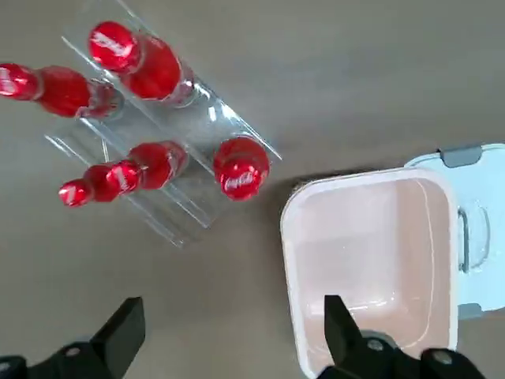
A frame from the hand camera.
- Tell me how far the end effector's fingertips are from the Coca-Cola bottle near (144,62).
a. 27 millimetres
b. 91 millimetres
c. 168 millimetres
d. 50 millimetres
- c. 168 millimetres
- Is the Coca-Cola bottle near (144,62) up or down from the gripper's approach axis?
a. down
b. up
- b. up
